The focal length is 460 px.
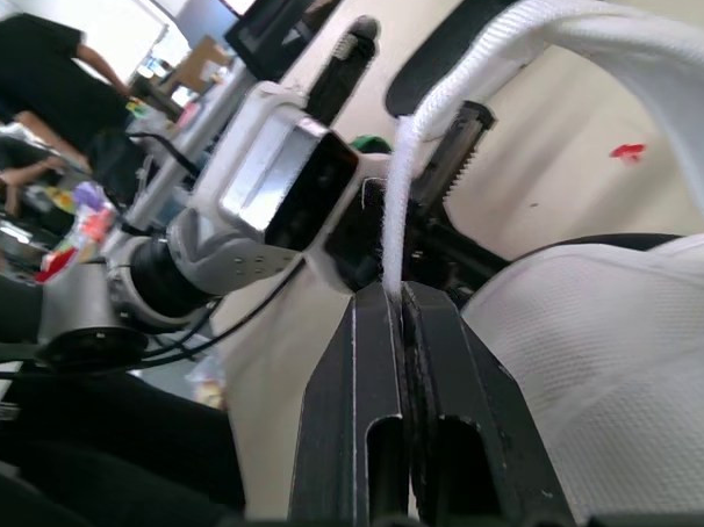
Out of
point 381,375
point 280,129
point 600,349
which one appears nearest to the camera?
point 381,375

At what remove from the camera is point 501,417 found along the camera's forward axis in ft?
0.200

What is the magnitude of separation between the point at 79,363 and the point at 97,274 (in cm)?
6.0

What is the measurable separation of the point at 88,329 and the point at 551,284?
0.278 meters

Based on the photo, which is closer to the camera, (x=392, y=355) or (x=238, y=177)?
(x=392, y=355)

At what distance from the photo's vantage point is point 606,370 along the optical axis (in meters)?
0.096

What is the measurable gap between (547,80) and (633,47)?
8.19 inches

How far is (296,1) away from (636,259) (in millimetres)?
1407

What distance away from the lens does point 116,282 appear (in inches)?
11.65

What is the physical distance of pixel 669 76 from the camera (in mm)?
73

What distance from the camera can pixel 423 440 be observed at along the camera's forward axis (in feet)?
0.208

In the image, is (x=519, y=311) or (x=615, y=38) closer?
(x=615, y=38)

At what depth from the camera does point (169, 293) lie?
0.286 m

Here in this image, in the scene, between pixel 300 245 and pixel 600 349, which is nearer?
pixel 600 349

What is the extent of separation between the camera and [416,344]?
0.072 metres

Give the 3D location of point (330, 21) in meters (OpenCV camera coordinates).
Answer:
(-0.030, -0.344, 0.645)

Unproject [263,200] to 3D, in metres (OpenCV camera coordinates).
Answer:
(-0.026, -0.019, 0.137)

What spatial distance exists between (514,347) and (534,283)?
0.021 metres

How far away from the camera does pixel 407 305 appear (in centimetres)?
8.3

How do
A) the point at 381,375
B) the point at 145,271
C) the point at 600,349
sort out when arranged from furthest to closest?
the point at 145,271 → the point at 600,349 → the point at 381,375

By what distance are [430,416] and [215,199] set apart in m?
0.104

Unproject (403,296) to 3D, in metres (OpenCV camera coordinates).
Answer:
(0.010, 0.007, 0.089)

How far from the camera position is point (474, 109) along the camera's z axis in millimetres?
170
